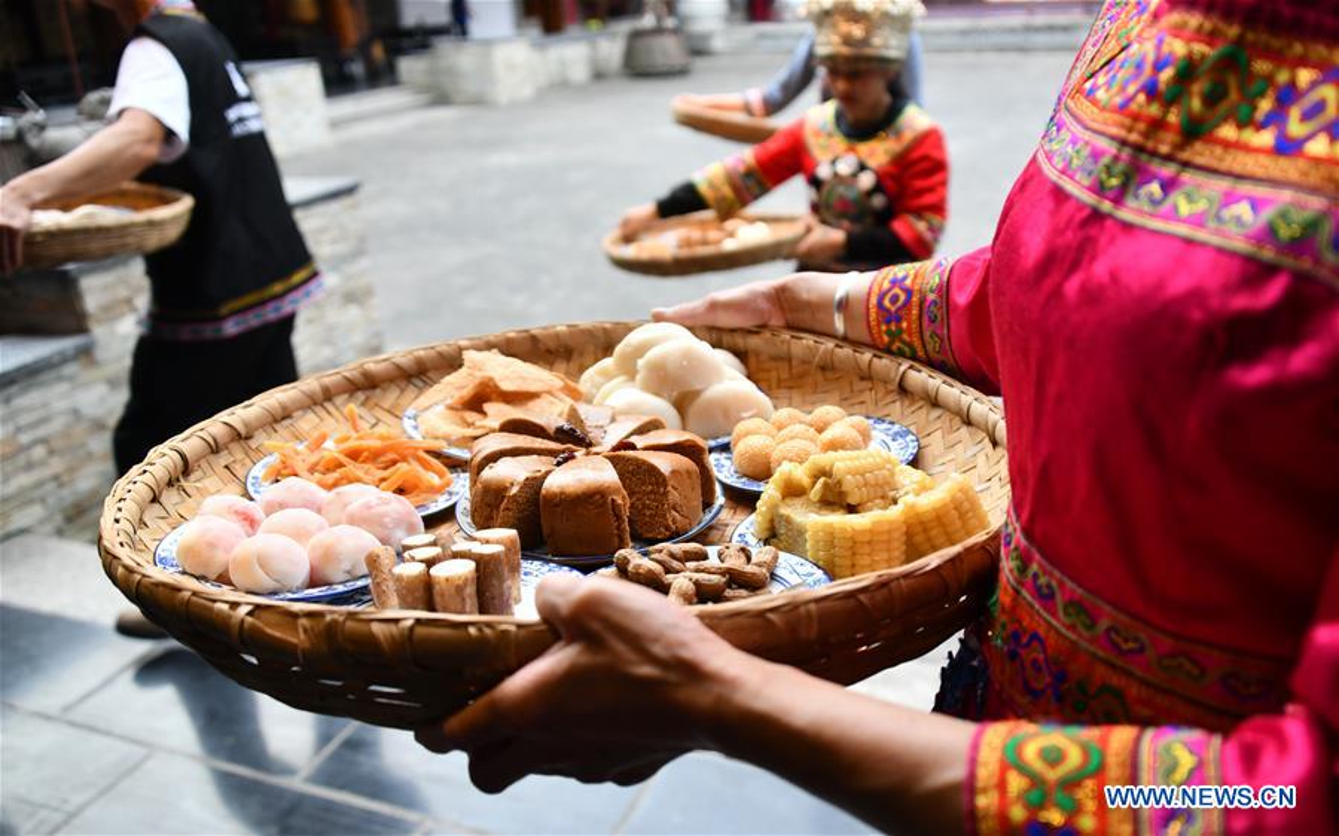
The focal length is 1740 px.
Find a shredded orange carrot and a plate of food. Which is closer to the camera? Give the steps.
Shredded orange carrot: pixel (363, 461), depth ≈ 134.6 cm
Plate of food: pixel (290, 540), depth ≈ 117.9 cm
Compare the depths: 117.9 < 134.6
Closer to the camera: plate of food
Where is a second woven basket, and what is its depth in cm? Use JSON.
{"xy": [493, 650], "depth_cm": 96.8}
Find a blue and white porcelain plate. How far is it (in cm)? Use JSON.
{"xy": [592, 560], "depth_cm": 118.8}
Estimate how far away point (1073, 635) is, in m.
0.93
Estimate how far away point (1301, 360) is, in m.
0.80
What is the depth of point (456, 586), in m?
1.04
